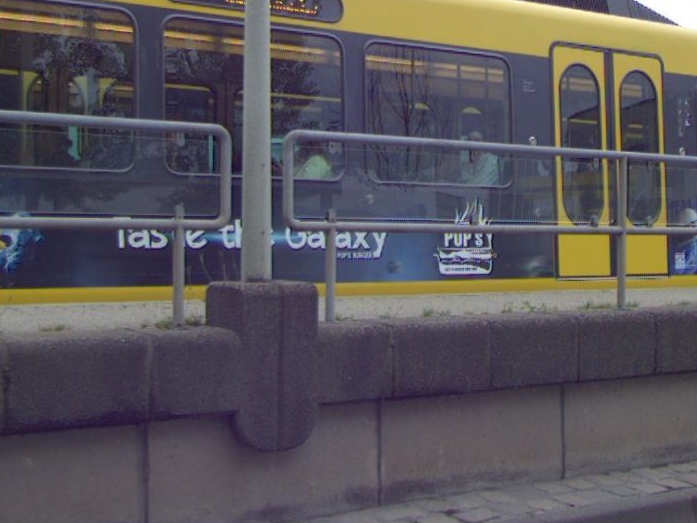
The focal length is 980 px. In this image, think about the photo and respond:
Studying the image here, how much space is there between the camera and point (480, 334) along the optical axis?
502 cm

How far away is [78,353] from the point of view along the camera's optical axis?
3961 mm

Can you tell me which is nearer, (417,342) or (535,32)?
(417,342)

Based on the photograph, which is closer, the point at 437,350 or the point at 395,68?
the point at 437,350

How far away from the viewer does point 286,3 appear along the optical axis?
7448 mm

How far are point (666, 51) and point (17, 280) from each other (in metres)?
6.48

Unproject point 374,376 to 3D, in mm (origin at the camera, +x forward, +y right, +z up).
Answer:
(4713, 123, -524)

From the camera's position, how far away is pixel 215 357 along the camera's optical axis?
13.9 feet

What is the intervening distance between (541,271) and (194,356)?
5046 millimetres

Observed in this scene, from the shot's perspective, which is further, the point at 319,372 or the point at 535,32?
the point at 535,32

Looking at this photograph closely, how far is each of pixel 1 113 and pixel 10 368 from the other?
1.02m

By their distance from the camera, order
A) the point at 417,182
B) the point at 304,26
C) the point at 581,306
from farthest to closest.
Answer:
the point at 417,182 → the point at 304,26 → the point at 581,306

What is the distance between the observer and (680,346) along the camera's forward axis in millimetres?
5804

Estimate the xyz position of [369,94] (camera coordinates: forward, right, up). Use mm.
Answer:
(10530, 226, 1731)

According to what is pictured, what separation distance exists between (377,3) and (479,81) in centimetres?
347

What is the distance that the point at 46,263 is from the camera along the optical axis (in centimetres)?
644

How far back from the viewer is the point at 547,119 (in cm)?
870

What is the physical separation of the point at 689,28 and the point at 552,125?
7.24 feet

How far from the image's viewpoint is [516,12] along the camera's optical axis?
855 centimetres

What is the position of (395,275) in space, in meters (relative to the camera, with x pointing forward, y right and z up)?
(7.90, 0.37, -0.10)

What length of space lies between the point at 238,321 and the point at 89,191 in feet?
8.77

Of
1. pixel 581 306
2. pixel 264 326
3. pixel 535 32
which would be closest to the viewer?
pixel 264 326

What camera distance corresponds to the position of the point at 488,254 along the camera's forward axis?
8.38 meters
